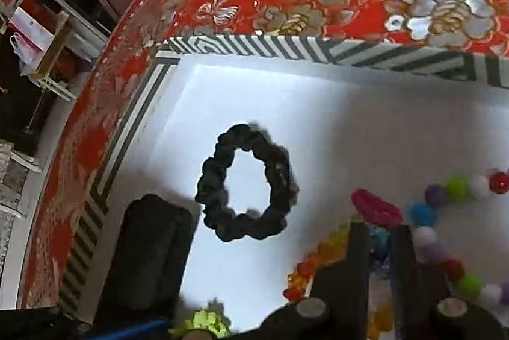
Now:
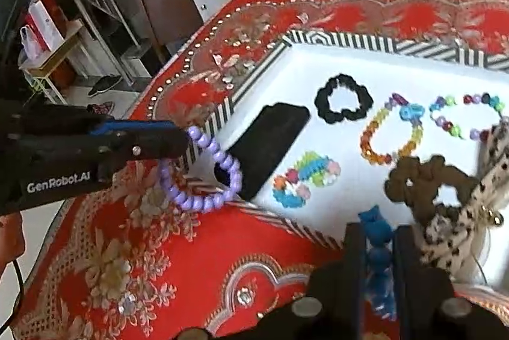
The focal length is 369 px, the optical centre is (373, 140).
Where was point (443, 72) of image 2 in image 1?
[442, 103]
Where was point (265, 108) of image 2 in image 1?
[131, 207]
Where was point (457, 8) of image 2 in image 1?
out of view
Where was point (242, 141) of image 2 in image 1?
[108, 284]
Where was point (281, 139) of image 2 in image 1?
[153, 285]
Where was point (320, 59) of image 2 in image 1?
[222, 77]
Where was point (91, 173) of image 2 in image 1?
moved
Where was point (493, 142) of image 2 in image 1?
out of view
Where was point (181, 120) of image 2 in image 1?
[81, 197]
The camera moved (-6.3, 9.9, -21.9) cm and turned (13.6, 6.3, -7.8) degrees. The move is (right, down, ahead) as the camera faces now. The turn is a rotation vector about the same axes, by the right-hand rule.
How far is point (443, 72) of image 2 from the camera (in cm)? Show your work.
Same point in image 1: (442, 103)
Lens distortion: small
Without the rotation = (442, 103) rotated by (-13.6, -6.3, 7.8) degrees = (399, 198)
Parallax in y = 198 - 72 = 126 px
Pixels from centre = 198 - 140 = 58 px
Depth = (focal length × move down - pixels from centre × move ahead) / parallax = (369 × 9.9 - 58 × (-21.9)) / 126 = (3653.1 - (-1270.2)) / 126 = 4923.3 / 126 = 39.1 cm
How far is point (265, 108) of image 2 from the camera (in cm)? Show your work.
Same point in image 1: (131, 207)
Lens distortion: too large to triangulate
Depth by eye ≈ 38.2 cm
